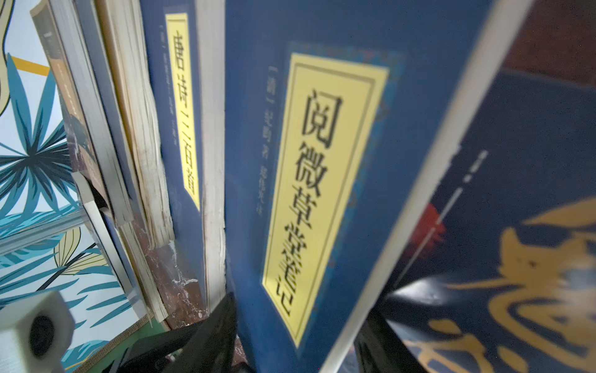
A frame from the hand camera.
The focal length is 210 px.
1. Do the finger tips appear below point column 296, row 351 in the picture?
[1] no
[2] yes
[1]
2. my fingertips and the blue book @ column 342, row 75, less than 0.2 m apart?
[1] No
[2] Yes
[2]
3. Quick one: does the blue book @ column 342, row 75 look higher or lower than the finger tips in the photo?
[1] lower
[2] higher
[2]
